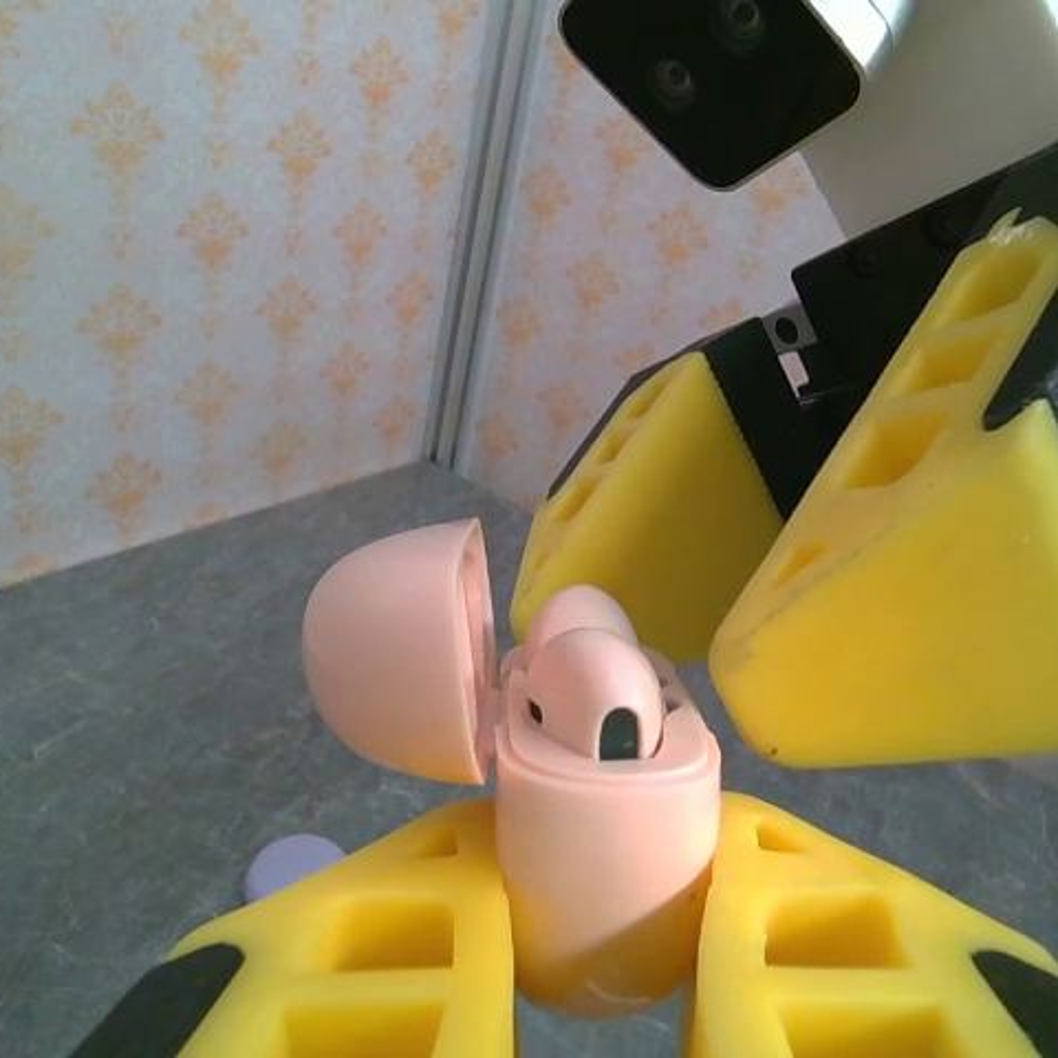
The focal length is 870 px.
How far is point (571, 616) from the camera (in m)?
0.086
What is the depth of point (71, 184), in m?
0.528
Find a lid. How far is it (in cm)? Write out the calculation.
Position in the image: (397, 622)
Edge pixels: (398, 534), (398, 770)
Apparent size = 770 - 534 = 236 px
True size ≈ 2.4 cm
Depth = focal length · true size / apparent size = 870 · 2.4 / 236 = 8.8 cm
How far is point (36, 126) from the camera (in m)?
0.498
